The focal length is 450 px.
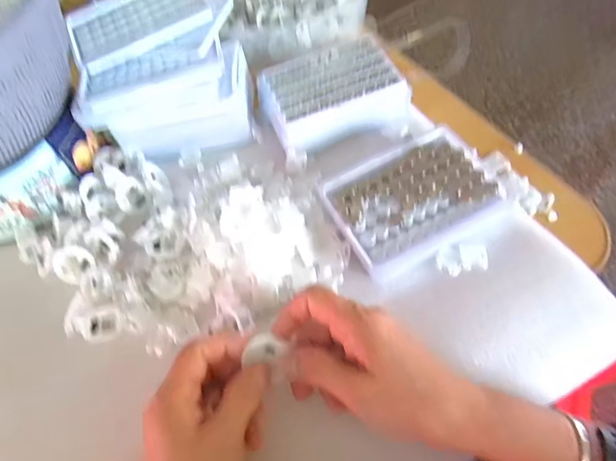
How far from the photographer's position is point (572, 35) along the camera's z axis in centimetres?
158.2

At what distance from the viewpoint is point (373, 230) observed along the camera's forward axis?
357mm

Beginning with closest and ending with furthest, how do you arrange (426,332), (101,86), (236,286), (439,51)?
1. (426,332)
2. (236,286)
3. (101,86)
4. (439,51)

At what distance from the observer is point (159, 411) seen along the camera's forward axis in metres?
0.257

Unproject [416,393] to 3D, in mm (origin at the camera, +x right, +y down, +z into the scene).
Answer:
(61, 92, 252)

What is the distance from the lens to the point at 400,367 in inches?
10.04

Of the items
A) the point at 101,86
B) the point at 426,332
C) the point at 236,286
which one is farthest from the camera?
the point at 101,86

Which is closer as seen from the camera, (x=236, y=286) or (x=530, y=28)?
(x=236, y=286)

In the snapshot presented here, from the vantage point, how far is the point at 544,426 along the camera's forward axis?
0.852 ft

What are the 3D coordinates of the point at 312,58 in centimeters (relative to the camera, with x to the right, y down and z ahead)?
(0.4, -17.7, 45.8)

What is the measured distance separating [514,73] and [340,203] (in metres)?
1.402

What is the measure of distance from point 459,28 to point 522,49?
22.8 centimetres

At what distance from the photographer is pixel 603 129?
4.372 feet

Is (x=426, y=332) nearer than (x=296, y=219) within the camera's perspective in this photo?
Yes

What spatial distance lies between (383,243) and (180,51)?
9.74 inches

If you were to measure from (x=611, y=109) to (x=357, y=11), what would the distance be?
1229mm

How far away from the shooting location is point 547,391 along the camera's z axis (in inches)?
12.49

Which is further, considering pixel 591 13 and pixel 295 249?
pixel 591 13

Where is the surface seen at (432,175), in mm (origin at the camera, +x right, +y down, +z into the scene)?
(103, -45, 370)

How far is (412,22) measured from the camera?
1624mm

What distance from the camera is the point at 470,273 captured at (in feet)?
1.155

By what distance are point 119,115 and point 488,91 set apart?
131.4 cm

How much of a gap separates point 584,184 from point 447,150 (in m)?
1.053
